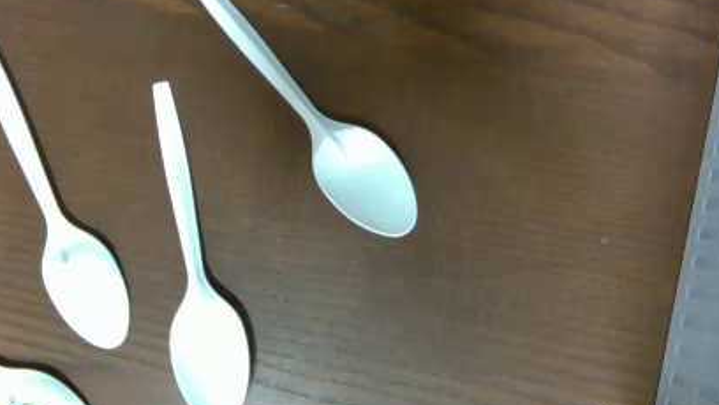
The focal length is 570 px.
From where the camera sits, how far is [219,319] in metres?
0.270

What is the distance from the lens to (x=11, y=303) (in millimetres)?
268

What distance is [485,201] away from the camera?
0.930 feet

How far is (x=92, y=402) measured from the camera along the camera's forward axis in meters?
0.266

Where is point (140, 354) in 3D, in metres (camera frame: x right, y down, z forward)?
(-0.108, 0.075, 0.269)

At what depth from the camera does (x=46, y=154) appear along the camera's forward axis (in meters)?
0.274

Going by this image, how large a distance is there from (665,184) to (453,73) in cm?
11.5

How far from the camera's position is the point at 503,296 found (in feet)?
0.920

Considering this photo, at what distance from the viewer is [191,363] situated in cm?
26.8

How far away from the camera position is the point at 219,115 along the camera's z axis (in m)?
0.280

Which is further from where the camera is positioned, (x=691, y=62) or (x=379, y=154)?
(x=691, y=62)

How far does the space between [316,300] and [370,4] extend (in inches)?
5.78

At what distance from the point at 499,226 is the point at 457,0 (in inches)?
4.39

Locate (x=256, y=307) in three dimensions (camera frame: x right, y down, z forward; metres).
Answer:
(-0.051, 0.051, 0.274)

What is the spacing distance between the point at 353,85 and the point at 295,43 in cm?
3.5

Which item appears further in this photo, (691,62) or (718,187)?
(691,62)

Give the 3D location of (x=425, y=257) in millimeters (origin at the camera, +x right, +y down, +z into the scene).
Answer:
(31, 27, 280)

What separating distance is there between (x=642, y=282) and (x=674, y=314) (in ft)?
0.070

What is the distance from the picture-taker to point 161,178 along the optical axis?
0.906ft

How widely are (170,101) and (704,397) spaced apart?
270mm
